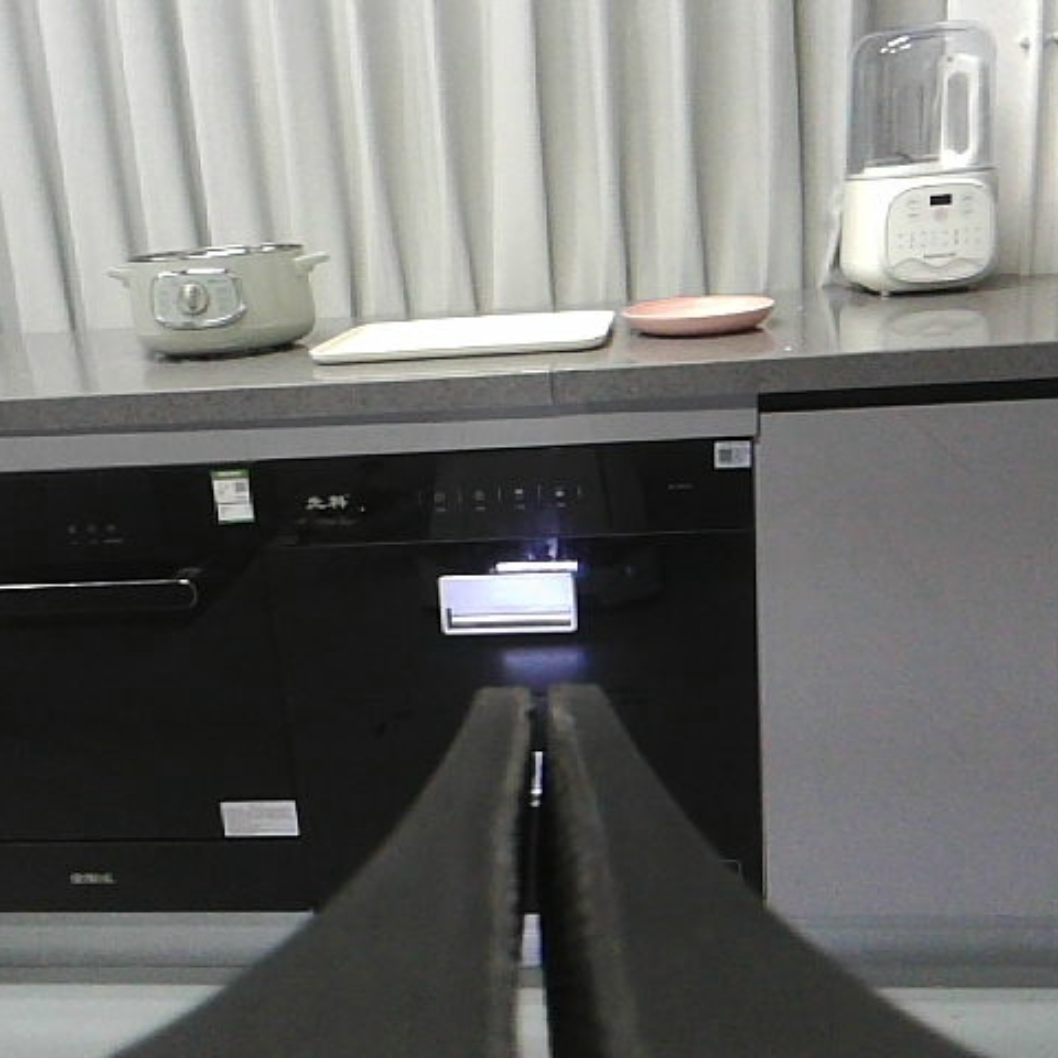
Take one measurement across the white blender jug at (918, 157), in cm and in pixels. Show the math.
Physical size ≈ 21.5 cm
Endpoints: (847, 157), (990, 157)
Size in the image = 990 - 847 = 143 px
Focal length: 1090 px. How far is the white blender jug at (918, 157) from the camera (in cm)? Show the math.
Depth = focal length · physical size / size in the image = 1090 · 21.5 / 143 = 163.9 cm
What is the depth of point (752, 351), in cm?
123.0
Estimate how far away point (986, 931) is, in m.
1.394
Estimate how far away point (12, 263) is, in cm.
191.5
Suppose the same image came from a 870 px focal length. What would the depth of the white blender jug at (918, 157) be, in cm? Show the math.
Depth = focal length · physical size / size in the image = 870 · 21.5 / 143 = 130.8 cm
